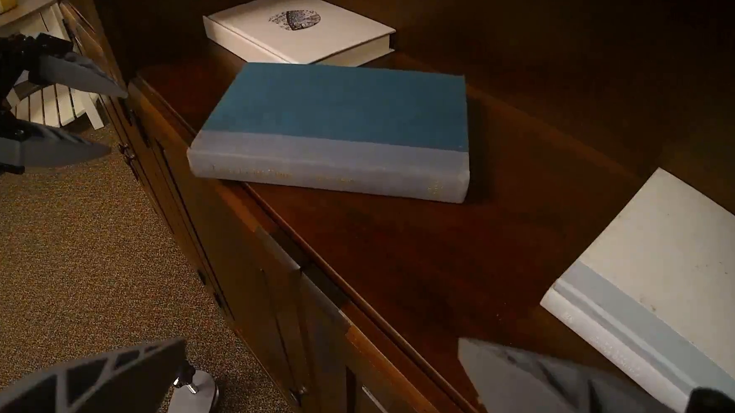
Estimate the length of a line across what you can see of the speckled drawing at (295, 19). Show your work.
Actual span: about 6.9 cm
Opposite edges: (270, 21), (320, 19)
Span in the image = sqrt((320 - 270)^2 + (21 - 19)^2) = 50 px
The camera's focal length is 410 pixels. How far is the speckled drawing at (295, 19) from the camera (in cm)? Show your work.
Distance = focal length * actual span / span in the image = 410 * 6.9 / 50 = 56.6 cm
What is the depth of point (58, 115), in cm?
180.3
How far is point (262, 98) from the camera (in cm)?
39.8
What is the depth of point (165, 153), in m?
0.545
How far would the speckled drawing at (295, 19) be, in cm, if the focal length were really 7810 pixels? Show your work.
Distance = focal length * actual span / span in the image = 7810 * 6.9 / 50 = 1077.8 cm
